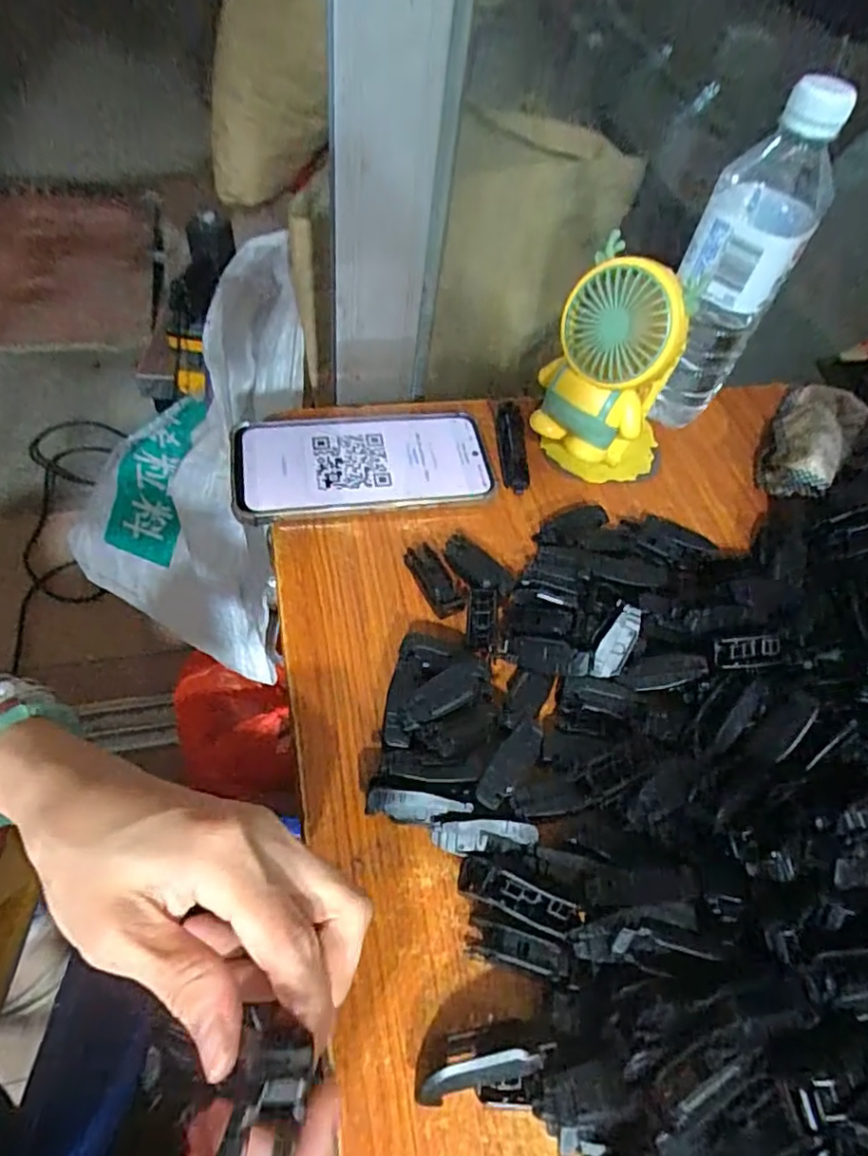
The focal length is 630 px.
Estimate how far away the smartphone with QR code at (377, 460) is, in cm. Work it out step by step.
Endpoints: (231, 476), (486, 450)
True span ≈ 16.9 cm
Apparent span = √((486 - 231)² + (476 - 450)²) = 256 px
Distance = focal length × true span / apparent span = 630 × 16.9 / 256 = 41.6 cm
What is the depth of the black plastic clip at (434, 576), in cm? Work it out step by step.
Endpoints: (412, 545), (456, 613)
True span ≈ 4.7 cm
Apparent span = √((456 - 412)² + (613 - 545)²) = 81 px
Distance = focal length × true span / apparent span = 630 × 4.7 / 81 = 36.6 cm
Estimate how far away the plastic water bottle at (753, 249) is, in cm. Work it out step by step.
Endpoints: (849, 82), (650, 417)
True span ≈ 25.9 cm
Apparent span = √((849 - 650)² + (417 - 82)²) = 390 px
Distance = focal length × true span / apparent span = 630 × 25.9 / 390 = 41.8 cm
